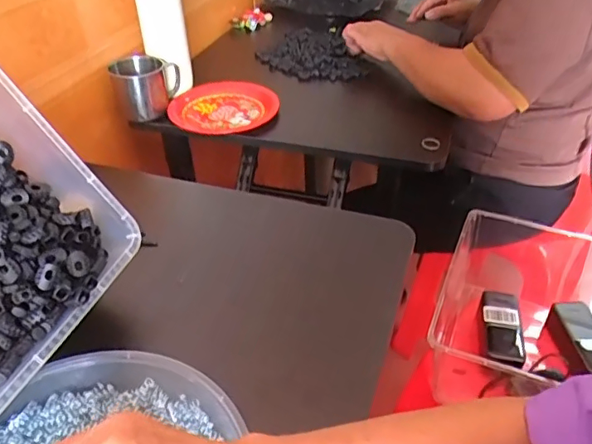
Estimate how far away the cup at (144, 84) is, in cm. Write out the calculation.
Endpoints: (108, 73), (180, 73)
True size ~ 11.2 cm
Size in the image = 180 - 108 = 72 px
Focal length ~ 520 px
Depth = focal length * true size / size in the image = 520 * 11.2 / 72 = 80.9 cm
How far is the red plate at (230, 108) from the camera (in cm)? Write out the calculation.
Endpoints: (166, 108), (279, 108)
True size ~ 17.9 cm
Size in the image = 279 - 166 = 113 px
Depth = focal length * true size / size in the image = 520 * 17.9 / 113 = 82.4 cm
